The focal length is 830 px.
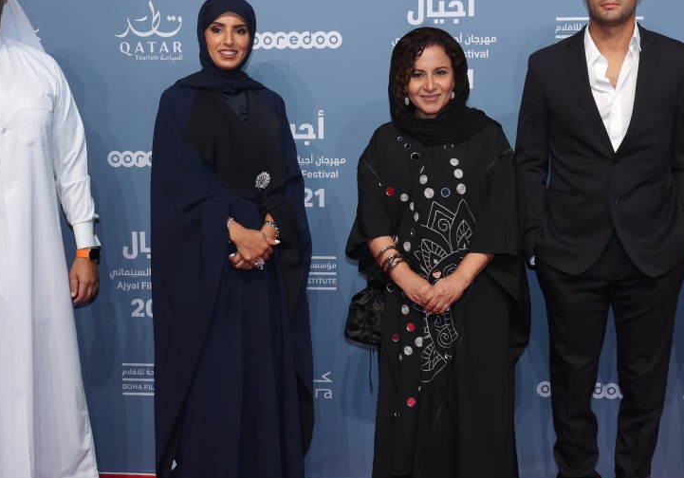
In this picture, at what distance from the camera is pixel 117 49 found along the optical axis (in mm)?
3621

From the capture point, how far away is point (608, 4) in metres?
2.84

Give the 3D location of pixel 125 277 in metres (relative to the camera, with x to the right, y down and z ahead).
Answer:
(-0.97, 0.17, 3.76)

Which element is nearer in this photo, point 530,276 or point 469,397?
point 469,397

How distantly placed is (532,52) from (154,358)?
80.8 inches

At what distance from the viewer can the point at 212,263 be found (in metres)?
3.02

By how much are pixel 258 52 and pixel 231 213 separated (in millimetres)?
856

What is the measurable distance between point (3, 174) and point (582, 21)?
7.58 feet

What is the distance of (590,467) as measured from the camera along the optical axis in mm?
3150

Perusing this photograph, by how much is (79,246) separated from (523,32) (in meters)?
1.98

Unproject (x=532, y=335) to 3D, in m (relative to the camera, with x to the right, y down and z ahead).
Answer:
(0.83, 0.42, 3.60)

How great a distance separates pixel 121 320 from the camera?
3.79 metres

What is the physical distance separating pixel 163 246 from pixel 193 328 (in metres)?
0.32

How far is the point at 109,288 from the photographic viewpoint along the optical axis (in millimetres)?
3768

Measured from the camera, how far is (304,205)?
10.7 feet

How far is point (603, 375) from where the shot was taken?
11.7 ft

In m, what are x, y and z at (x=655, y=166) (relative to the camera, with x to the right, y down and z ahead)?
(1.09, -0.25, 2.89)

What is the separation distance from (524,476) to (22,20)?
2.82m

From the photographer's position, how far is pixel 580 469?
315 centimetres

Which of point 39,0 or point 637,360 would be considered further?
point 39,0
